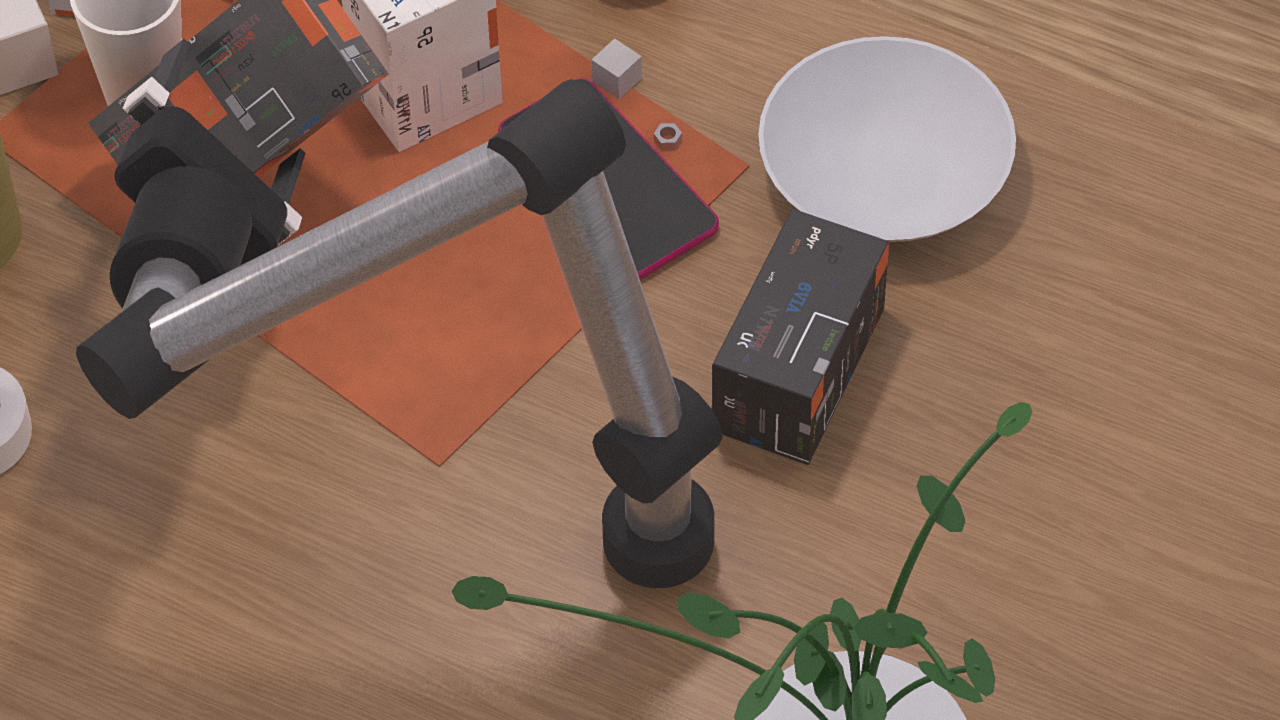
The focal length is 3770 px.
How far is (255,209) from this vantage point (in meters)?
2.276

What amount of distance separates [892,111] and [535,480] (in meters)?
0.367

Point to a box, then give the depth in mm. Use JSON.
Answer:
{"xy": [799, 335], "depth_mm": 2310}

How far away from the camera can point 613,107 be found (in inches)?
98.20

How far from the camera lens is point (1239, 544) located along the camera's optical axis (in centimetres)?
231.0

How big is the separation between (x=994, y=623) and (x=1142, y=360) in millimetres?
219

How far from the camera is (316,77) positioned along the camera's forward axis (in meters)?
2.337

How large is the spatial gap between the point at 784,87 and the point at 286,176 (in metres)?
0.338

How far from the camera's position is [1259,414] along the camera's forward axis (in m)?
2.364

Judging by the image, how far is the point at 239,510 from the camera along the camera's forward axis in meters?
2.331

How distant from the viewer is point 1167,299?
241.4 centimetres

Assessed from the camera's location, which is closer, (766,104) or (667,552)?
(667,552)

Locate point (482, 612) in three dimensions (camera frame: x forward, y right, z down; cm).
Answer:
(228.8, -9.6, 15.3)

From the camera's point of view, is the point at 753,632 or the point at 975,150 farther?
the point at 975,150

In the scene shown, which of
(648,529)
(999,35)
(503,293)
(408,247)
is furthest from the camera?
(999,35)

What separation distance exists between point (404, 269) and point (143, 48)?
0.718 feet

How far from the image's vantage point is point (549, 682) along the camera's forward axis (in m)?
2.260

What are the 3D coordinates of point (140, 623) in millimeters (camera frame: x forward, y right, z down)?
(2286, -303, 160)
